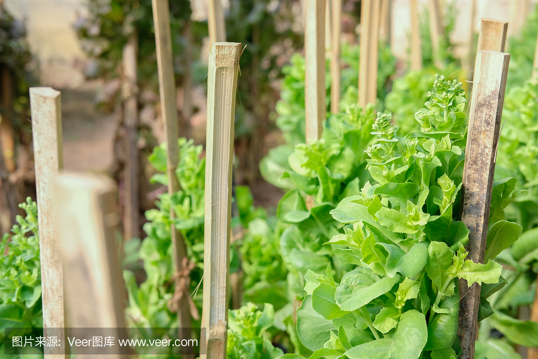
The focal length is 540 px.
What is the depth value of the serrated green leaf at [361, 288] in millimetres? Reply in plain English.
Approximately 520 mm.
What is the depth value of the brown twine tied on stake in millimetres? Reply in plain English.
Approximately 789 mm.
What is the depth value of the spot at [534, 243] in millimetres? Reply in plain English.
Approximately 743 mm.
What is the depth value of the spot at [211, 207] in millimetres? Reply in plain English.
Approximately 525 mm.
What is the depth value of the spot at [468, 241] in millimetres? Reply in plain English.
Approximately 516 mm.
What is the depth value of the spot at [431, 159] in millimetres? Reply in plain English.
Approximately 512 mm.
